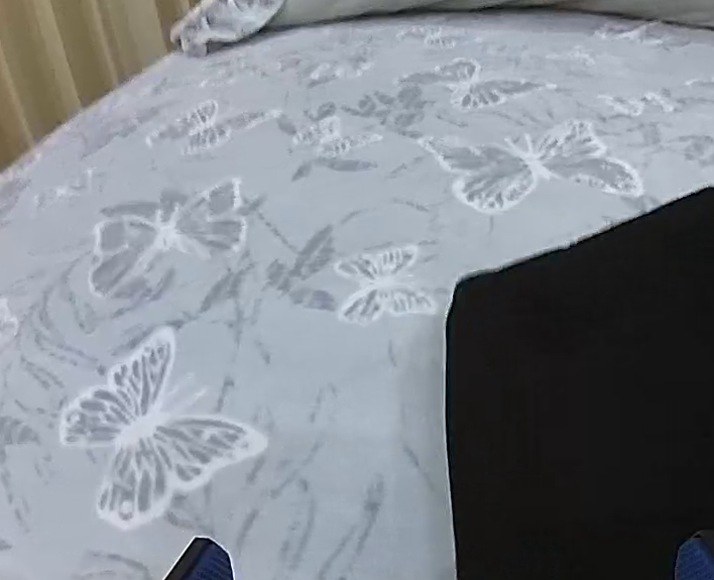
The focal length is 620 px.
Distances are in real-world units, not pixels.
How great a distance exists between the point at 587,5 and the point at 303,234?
2.150ft

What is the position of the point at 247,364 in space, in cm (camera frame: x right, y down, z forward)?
(-5.4, 3.5, 30.3)

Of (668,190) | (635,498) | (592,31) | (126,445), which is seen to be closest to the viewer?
(635,498)

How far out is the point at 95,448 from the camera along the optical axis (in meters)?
0.28

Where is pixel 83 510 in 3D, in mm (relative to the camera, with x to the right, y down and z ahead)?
(-125, 92, 247)

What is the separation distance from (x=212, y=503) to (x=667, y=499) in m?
0.18

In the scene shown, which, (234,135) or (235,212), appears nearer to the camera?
(235,212)

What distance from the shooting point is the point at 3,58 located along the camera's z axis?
1192mm

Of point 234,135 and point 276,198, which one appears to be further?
point 234,135

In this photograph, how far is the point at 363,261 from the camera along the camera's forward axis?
1.181ft

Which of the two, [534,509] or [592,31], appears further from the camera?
[592,31]

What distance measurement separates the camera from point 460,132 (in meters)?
0.49

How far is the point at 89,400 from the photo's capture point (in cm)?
30.2

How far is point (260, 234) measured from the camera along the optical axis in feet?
1.31

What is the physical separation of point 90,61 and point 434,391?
1.55 metres

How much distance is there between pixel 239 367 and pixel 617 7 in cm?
77.8

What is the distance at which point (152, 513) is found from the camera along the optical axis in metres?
0.24

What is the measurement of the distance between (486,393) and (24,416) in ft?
0.79

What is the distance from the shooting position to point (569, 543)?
0.605ft

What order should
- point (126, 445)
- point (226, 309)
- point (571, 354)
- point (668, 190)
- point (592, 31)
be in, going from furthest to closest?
point (592, 31) → point (668, 190) → point (226, 309) → point (126, 445) → point (571, 354)

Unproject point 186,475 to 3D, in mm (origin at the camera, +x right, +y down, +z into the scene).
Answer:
(-75, 77, 255)

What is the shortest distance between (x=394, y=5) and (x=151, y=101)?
367mm

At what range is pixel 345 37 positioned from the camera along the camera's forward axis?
784 millimetres
